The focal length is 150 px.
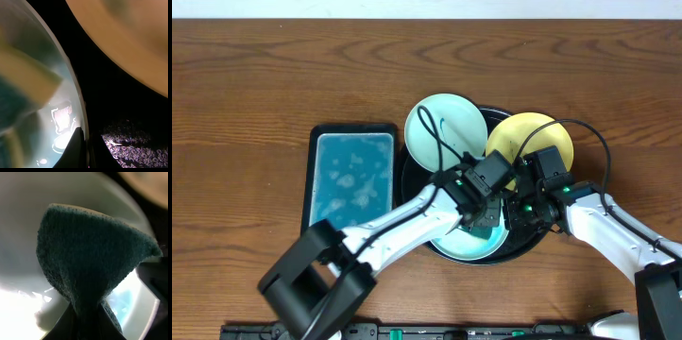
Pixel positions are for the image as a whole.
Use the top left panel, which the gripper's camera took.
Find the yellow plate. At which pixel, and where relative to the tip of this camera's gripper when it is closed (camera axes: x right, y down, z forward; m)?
(158, 46), offset (0.035, -0.051, -0.027)

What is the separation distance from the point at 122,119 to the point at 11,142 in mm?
87

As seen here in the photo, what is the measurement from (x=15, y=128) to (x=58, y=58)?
64 millimetres

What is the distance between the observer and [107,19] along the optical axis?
0.231 feet

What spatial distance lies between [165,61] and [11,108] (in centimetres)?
10.3

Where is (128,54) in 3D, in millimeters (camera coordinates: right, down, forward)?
(20, -13, 69)

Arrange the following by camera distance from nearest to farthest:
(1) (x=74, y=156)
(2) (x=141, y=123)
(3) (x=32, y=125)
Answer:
(1) (x=74, y=156), (2) (x=141, y=123), (3) (x=32, y=125)

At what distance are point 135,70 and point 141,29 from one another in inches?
0.76

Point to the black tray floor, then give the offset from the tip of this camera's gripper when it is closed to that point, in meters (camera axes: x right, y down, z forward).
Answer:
(135,126), offset (0.031, -0.010, -0.006)

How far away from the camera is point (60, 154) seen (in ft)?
0.345

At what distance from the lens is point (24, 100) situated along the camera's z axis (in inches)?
4.08

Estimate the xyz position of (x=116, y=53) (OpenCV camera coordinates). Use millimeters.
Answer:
(15, -14, 69)

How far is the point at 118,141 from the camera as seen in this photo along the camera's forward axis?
95 millimetres

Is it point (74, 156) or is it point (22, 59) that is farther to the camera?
point (22, 59)

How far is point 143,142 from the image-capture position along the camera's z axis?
9.0cm

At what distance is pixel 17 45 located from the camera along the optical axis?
9.7 cm

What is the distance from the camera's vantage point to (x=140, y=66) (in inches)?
2.67

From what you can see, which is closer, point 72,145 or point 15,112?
point 72,145

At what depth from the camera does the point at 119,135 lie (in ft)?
0.307
